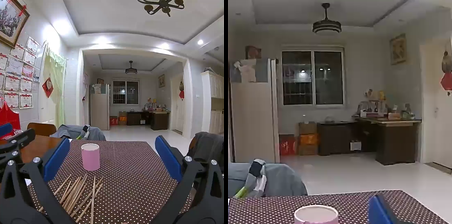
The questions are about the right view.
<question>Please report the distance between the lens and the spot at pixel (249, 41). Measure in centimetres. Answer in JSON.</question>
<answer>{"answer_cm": 460.4}</answer>
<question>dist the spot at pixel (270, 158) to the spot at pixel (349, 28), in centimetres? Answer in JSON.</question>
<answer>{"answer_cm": 299.0}</answer>
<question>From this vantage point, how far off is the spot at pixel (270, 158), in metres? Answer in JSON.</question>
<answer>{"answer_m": 3.733}</answer>
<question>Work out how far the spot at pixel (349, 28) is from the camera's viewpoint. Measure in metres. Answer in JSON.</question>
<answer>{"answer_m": 4.949}</answer>
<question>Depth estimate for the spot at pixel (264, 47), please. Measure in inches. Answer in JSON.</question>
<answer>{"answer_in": 185.1}</answer>
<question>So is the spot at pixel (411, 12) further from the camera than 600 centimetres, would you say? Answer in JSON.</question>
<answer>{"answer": false}</answer>
